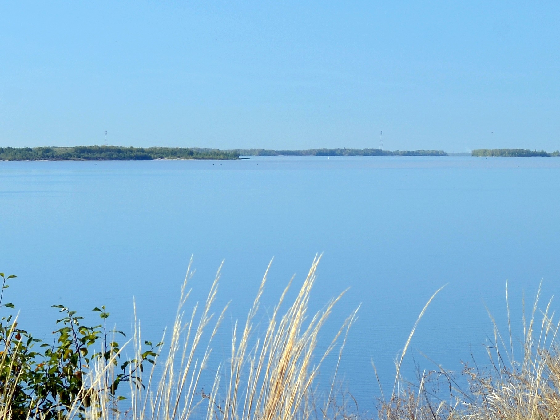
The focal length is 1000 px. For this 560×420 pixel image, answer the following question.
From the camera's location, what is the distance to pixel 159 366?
11798mm

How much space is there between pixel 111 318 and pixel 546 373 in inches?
973

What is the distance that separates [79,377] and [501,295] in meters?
31.5

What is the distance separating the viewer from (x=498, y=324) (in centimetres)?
2999

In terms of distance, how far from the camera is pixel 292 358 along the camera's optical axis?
4.86 metres

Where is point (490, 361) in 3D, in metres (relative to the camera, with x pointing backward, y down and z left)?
(-7.82, 1.20, -1.66)

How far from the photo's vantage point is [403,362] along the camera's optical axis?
75.8ft

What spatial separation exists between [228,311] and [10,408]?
2625cm

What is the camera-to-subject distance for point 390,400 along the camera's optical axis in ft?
21.2

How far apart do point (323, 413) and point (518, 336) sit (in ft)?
57.2

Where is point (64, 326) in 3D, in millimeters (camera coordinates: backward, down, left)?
(-9093, 986, 1788)

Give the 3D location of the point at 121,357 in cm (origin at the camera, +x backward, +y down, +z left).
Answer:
(-2142, 297, 311)

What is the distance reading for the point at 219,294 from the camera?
35799mm

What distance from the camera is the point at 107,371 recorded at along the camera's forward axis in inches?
218

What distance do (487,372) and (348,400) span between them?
4.12 feet

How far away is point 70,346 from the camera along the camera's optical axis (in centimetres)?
737

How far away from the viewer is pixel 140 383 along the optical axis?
6160 mm
